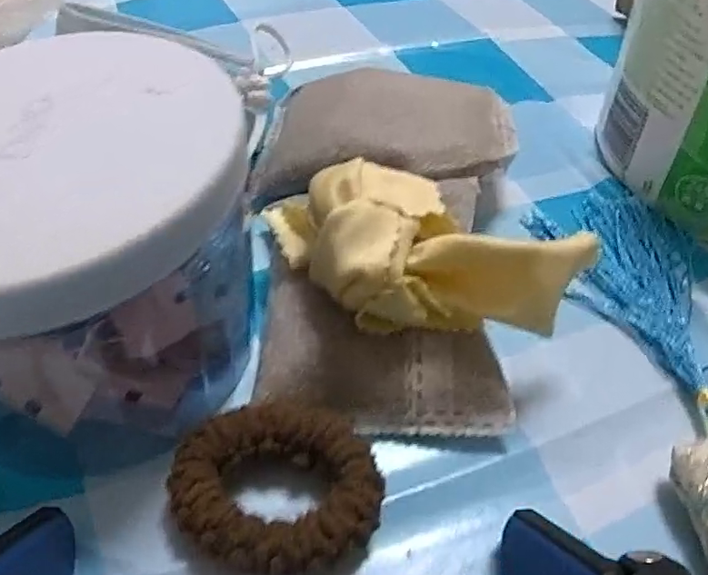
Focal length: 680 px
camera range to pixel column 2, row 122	13.7 centimetres
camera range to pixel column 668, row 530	15.6 centimetres
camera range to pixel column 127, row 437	15.1 centimetres
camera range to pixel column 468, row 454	16.8 centimetres
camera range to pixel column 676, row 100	21.2 centimetres
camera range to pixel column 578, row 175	25.3 centimetres
